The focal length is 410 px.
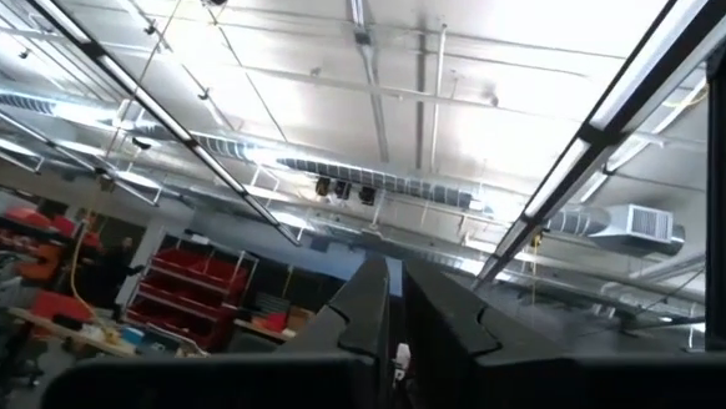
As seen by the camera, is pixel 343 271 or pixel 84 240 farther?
pixel 343 271

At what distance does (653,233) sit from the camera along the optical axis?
3.351 meters

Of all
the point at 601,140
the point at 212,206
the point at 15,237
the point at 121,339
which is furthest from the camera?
the point at 212,206

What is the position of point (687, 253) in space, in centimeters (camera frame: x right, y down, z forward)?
(308.9, 46.8, 383.0)

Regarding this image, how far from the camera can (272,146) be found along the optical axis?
13.255 feet

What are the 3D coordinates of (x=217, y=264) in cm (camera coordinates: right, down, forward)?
(-188.5, 78.4, 520.0)

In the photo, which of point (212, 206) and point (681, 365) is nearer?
point (681, 365)

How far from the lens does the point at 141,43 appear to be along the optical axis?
340.6 centimetres

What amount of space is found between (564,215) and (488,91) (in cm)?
147.2

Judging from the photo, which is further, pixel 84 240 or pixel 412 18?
pixel 84 240

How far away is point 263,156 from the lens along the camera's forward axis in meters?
4.090

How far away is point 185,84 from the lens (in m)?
3.736

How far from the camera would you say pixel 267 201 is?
487.7 cm

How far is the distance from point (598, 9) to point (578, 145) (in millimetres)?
760

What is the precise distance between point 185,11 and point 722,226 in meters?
3.367

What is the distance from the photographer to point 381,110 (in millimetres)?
3331

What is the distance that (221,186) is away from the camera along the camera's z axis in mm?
5057

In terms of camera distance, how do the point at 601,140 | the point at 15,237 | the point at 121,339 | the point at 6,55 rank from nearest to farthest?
the point at 601,140
the point at 121,339
the point at 15,237
the point at 6,55

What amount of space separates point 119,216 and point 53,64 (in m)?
1.976

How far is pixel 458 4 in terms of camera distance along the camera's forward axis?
234.6cm

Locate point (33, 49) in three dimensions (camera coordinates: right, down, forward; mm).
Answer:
(-3206, -1509, 3855)

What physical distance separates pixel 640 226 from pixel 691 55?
8.270ft

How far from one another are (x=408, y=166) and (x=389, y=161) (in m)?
0.189
